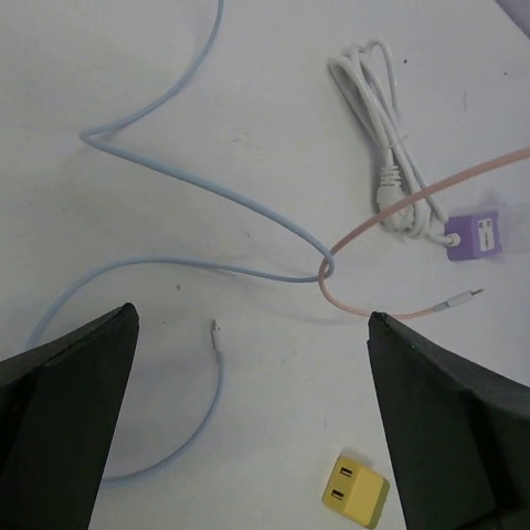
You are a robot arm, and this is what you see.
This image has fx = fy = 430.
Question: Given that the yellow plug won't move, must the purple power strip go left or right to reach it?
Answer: Left

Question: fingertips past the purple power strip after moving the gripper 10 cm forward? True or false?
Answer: False

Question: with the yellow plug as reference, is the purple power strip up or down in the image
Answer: Up

